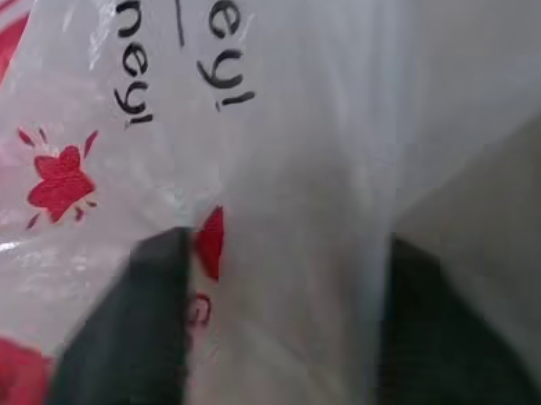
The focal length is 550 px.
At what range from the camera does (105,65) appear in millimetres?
114

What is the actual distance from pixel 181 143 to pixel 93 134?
2.9cm

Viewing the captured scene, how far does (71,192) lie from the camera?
0.131 metres

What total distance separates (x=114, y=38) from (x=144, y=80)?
12mm

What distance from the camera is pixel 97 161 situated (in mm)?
123

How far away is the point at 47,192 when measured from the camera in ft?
0.448

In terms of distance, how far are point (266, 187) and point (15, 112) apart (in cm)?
8.8

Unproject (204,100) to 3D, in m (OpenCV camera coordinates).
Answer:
(-0.012, -0.019, 0.100)

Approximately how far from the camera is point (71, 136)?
5.04 inches

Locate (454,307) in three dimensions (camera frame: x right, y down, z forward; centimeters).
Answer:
(2.4, 1.4, 7.4)

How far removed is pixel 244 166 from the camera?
0.318 ft

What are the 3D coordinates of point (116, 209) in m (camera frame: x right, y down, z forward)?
(-0.035, 0.002, 0.122)

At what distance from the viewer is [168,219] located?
4.36 inches

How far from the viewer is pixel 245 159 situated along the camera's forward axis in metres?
0.097

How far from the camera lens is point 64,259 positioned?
0.135 metres

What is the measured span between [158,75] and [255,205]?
0.108 ft
